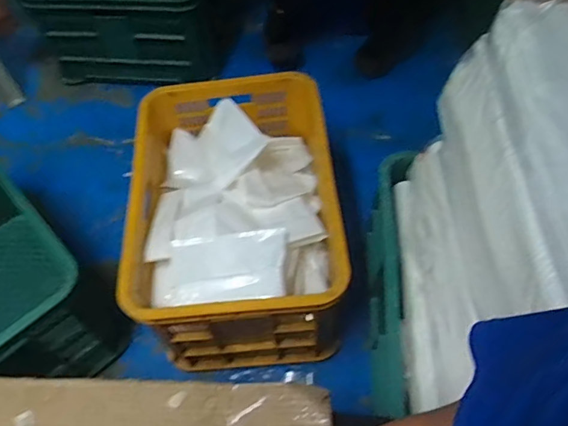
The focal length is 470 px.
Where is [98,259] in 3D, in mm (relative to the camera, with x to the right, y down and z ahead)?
(-421, 106, 1045)

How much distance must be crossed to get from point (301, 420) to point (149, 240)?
445 millimetres

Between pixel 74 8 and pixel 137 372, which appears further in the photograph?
pixel 74 8

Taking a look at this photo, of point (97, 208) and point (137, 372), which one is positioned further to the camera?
point (97, 208)

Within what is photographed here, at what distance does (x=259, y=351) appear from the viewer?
0.891m

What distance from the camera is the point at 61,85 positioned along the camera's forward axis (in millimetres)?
1378

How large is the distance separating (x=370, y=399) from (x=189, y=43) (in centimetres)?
99.6

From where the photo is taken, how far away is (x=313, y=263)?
0.882 m

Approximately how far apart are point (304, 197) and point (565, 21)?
50.0cm

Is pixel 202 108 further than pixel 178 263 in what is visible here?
Yes

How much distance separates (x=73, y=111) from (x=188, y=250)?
2.477 feet

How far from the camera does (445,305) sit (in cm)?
67.1

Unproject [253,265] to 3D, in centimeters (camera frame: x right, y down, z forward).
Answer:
(-5.1, 8.5, 76.9)

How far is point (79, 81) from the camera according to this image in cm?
137.7

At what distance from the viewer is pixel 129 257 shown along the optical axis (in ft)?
2.530

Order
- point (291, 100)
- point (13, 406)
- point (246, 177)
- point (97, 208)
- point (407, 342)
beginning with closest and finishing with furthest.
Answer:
point (13, 406) < point (407, 342) < point (246, 177) < point (291, 100) < point (97, 208)

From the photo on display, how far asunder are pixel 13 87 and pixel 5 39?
0.130 metres

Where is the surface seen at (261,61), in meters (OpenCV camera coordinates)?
(-0.079, -0.512, 1.596)

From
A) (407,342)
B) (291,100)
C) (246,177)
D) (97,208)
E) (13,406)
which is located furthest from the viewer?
(97,208)

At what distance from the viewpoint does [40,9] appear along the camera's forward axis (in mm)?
1216

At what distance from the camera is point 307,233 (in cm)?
85.8

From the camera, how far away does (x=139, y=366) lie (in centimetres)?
94.8

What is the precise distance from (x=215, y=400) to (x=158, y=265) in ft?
1.034
